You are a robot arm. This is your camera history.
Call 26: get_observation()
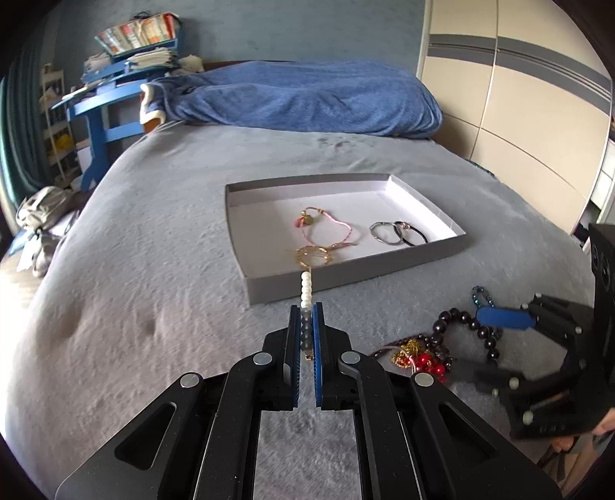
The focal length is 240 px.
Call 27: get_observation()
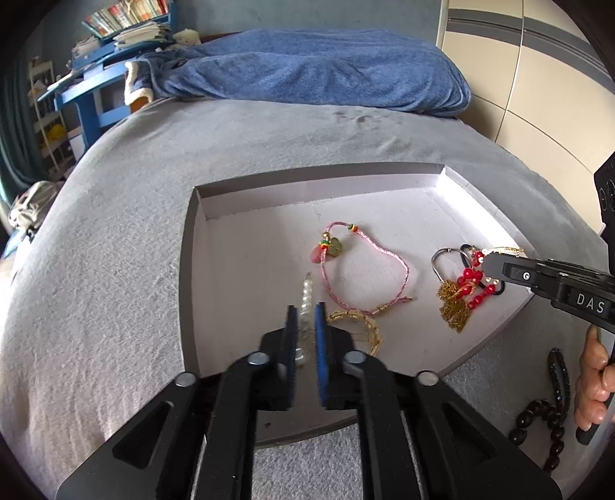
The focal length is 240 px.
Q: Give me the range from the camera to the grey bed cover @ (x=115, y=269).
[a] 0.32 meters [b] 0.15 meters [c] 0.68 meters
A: b
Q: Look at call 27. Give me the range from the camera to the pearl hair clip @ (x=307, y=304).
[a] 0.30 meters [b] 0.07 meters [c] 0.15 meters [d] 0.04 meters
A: c
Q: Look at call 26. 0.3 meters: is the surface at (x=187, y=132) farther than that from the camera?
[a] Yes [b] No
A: a
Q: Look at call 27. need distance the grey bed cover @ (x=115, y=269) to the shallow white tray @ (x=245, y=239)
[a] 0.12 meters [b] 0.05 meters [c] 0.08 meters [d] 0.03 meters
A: a
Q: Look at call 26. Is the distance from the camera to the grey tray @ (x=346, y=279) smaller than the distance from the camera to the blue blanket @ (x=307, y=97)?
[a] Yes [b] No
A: a
